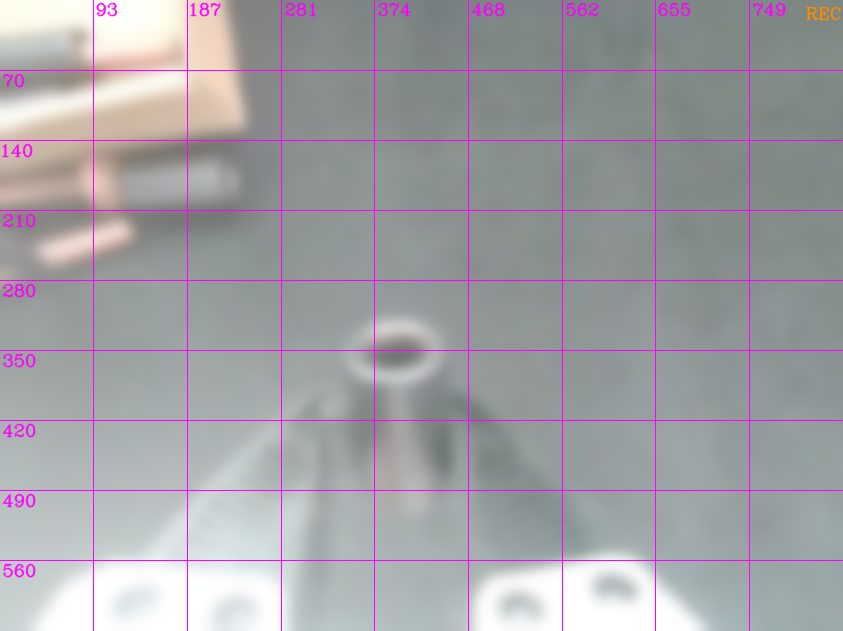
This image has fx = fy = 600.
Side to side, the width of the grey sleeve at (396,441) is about 0.019 m.
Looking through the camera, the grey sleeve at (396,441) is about 0.113 m away.
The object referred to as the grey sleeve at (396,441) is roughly 0.041 m long.
